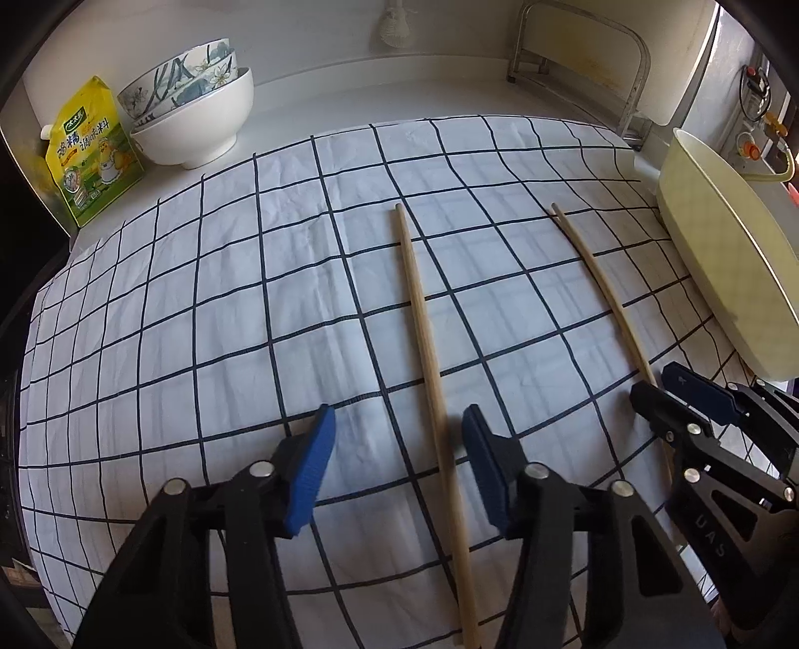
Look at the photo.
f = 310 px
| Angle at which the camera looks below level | 62° |
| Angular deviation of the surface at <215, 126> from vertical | 22° |
